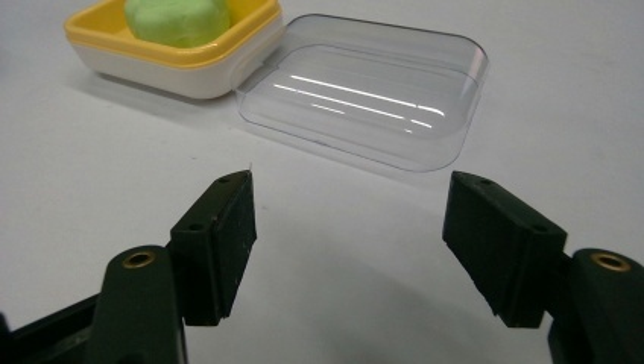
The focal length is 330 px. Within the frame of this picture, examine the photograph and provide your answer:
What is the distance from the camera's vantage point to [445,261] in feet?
0.41

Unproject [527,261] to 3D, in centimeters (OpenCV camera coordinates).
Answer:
(4.3, 1.7, 6.8)

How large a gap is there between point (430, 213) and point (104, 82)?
0.768ft

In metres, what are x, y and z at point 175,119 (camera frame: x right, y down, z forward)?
(-0.087, -0.038, 0.197)

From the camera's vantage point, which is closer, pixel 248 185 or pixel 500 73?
pixel 248 185

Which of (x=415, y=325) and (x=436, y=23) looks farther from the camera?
(x=436, y=23)

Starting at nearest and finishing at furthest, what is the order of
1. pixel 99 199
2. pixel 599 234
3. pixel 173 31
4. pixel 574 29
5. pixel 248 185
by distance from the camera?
pixel 248 185, pixel 599 234, pixel 99 199, pixel 173 31, pixel 574 29

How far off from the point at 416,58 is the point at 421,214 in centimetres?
12.7

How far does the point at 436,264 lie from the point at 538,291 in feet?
0.18

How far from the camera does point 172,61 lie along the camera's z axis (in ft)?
0.59

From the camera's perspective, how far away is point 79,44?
0.689 feet

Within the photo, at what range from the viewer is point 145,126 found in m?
0.19

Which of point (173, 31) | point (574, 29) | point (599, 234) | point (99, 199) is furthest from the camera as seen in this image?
point (574, 29)

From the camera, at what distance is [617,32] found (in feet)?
0.74

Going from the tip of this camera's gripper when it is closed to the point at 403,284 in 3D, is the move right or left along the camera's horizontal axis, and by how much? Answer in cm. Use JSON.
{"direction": "right", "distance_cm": 2.1}

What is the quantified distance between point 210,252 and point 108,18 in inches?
9.88

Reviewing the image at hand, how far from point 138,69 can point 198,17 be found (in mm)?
47

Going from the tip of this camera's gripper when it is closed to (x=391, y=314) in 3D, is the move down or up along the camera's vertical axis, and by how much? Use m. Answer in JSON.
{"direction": "down", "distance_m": 0.040}

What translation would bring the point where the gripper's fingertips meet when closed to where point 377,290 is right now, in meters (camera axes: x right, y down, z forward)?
(0.012, 0.033, 0.008)

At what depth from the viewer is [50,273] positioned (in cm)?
13.5

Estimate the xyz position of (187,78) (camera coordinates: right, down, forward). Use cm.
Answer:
(-7.5, -5.8, 18.5)

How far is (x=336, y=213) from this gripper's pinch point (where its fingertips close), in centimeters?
3.3

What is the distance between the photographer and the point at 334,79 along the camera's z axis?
211mm

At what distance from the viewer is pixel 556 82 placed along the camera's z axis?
7.60 inches

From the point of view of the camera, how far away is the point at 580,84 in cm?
19.1

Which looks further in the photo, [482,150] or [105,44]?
[105,44]

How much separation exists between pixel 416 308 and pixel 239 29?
0.568 feet
